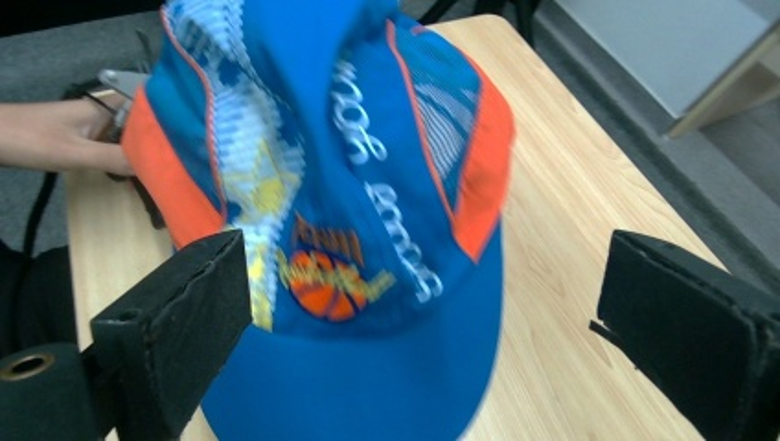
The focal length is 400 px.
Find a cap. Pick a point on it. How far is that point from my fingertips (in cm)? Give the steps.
Where the fingertips would meet: at (420, 243), depth ≈ 11.2 cm
Cap: at (321, 129), depth ≈ 12.8 cm
Forward = object depth - fingertip depth = 12.8 - 11.2 = 1.6 cm
Right of the fingertips ≈ -3.1 cm
Down from the fingertips ≈ -3.6 cm
Straight-line distance = √(forward² + right² + down²) = √(1.6² + (-3.1)² + (-3.6)²) = 5.0 cm
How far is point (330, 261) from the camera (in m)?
0.147
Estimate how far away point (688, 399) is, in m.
0.069
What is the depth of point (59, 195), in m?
1.114
